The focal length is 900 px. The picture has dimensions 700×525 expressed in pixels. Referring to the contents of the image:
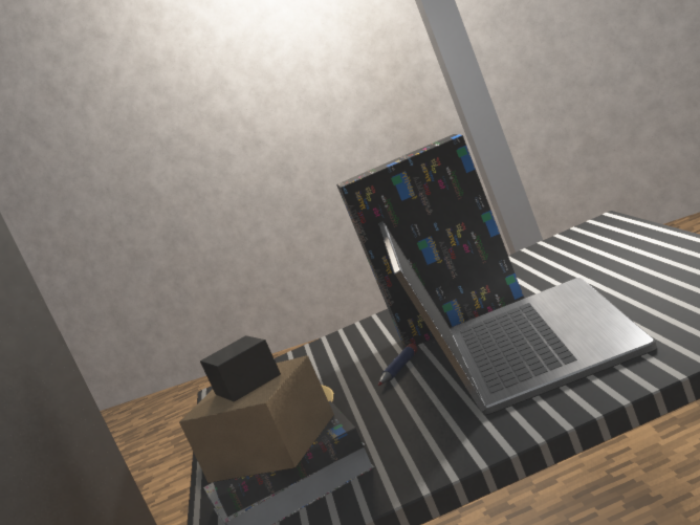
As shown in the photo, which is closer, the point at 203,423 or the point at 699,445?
the point at 203,423

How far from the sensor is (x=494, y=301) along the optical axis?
141.0 cm

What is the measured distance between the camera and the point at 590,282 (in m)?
1.367

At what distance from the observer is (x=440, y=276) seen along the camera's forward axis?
54.76 inches

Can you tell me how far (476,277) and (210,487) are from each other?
53.3 cm

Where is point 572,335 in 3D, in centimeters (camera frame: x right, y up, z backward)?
(28.9, -9.5, -116.9)

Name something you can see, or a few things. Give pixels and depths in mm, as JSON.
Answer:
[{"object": "laptop", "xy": [527, 338], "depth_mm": 1217}, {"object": "box", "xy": [433, 236], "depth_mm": 1378}]

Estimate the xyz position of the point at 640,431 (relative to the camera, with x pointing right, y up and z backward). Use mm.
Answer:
(714, -414, -2215)

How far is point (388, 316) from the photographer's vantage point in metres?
1.608

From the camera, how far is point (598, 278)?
137.0cm

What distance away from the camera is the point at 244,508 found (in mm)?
1018

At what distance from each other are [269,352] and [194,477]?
30.9cm

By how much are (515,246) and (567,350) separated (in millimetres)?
1394

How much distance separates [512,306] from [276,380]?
0.469 m

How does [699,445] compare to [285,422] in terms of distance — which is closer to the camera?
[285,422]

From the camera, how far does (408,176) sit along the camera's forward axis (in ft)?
4.452

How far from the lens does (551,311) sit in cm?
128.0

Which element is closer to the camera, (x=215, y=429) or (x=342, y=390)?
(x=215, y=429)
